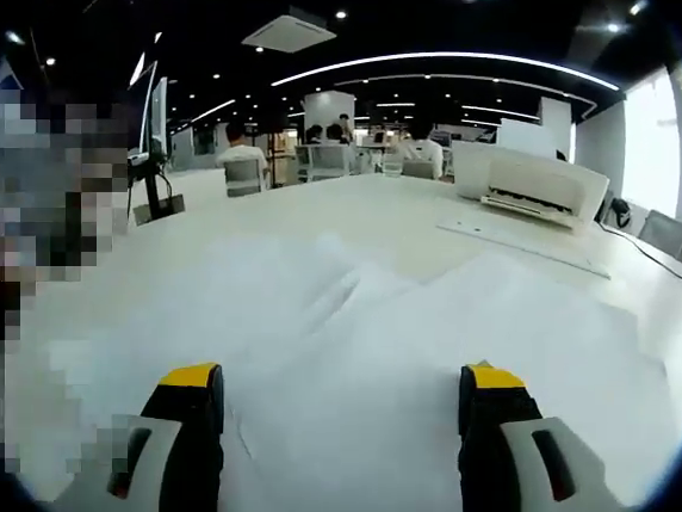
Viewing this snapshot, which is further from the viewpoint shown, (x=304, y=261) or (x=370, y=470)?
(x=304, y=261)

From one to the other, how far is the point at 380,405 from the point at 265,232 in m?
0.266

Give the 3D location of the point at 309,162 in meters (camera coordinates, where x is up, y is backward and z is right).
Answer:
(1.116, -2.854, -0.379)

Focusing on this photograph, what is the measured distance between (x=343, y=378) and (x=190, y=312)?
0.121 m

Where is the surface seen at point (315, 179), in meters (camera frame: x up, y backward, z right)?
(0.913, -2.900, -0.306)

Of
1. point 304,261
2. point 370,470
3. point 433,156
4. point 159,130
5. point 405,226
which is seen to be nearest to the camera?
point 370,470

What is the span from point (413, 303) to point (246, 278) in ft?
0.450

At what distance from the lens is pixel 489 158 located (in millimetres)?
490

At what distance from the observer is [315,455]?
75 millimetres

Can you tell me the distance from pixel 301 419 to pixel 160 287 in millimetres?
179

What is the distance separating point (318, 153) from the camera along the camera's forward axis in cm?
272.6

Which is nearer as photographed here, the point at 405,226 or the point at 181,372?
the point at 181,372

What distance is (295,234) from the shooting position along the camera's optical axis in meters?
0.306

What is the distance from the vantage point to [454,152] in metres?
0.535

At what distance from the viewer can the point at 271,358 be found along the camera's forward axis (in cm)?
12.5

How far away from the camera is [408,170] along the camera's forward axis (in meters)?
2.093

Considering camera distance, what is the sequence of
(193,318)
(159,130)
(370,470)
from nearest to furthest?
(370,470) < (193,318) < (159,130)

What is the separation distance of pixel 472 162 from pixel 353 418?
2.006ft

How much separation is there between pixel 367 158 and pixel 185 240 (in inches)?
126.89

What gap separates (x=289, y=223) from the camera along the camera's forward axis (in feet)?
1.147

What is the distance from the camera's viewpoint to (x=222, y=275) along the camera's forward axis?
0.208 meters

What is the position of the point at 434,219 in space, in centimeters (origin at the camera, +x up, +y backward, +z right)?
(5.9, -37.8, 14.9)

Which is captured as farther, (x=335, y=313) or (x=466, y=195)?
(x=466, y=195)
